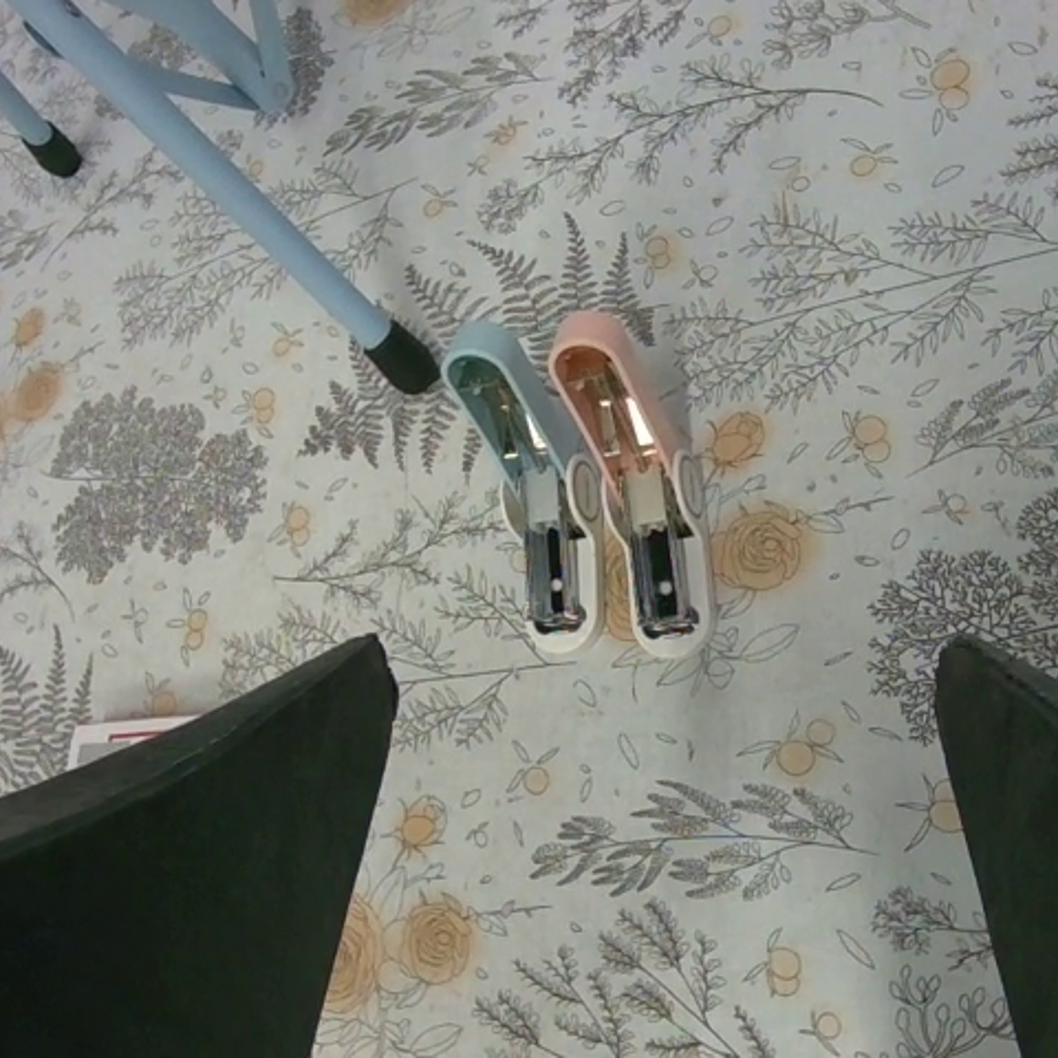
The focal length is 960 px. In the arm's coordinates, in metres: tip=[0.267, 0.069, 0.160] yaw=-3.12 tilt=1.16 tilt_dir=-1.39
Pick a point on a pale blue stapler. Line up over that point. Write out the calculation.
Pale blue stapler: at (516, 463)
Spot straight below the gripper: (846, 720)
Error right in the picture ≈ -0.101 m
Error up in the picture ≈ 0.086 m
Picture right, in the arm's axes = (cos(yaw), sin(yaw)) = (cos(-3.12), sin(-3.12)) = (-1.000, -0.022)
Picture up, in the arm's axes = (-sin(yaw), cos(yaw)) = (0.022, -1.000)
Move = error right × picture right + error up × picture up = -0.101 × (-1.000, -0.022) + 0.086 × (0.022, -1.000) = (0.103, -0.084) m
Goal = tip + move = (0.267, 0.069) + (0.103, -0.084) = (0.370, -0.015) m
Length of the move = √(0.103² + (-0.084)²) = 0.133 m
Already lined up (within 0.02 m)? 0.133 ≥ 0.02, so no
